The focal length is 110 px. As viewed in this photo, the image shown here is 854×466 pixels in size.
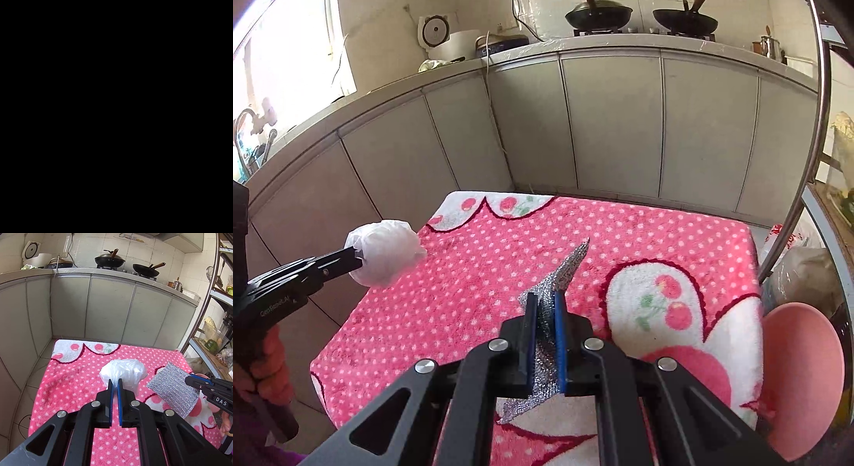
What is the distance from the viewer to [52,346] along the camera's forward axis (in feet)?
3.317

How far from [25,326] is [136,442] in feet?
2.746

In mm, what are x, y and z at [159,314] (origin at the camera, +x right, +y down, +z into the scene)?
(439, -362, 1038)

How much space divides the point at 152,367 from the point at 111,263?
1.083m

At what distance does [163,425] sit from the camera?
5.9cm

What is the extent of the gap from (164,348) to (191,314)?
0.569 m

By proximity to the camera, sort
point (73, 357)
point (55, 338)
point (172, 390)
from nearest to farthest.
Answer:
1. point (172, 390)
2. point (73, 357)
3. point (55, 338)

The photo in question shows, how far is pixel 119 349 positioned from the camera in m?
0.382

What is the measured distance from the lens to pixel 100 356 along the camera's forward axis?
345 millimetres

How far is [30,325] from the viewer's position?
0.613 meters

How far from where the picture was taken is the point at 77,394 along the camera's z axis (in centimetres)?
22.8

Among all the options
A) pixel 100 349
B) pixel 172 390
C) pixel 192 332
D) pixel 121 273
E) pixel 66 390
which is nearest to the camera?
pixel 172 390

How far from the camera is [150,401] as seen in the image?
253 mm

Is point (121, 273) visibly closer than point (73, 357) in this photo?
No

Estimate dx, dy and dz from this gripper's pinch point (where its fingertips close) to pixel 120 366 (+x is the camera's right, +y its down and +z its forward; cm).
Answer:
(0.6, -2.1, 0.1)

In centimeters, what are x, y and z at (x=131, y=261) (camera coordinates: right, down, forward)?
(20.1, -115.8, 111.4)

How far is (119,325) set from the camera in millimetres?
1092

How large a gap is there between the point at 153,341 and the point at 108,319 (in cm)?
57.8

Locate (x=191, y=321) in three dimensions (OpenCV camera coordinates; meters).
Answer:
(0.902, -0.356, 1.094)

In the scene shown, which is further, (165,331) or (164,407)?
(165,331)

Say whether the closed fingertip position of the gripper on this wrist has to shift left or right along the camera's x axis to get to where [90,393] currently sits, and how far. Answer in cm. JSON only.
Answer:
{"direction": "left", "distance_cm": 6.1}

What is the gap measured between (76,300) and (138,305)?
572mm

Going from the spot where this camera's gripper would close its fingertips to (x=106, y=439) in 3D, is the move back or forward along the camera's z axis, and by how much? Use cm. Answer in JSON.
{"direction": "forward", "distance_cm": 3.2}

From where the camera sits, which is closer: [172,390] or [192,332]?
[172,390]

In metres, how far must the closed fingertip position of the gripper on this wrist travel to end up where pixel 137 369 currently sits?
0.032

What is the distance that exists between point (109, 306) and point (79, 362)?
790 millimetres

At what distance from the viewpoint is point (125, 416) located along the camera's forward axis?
2.68 inches
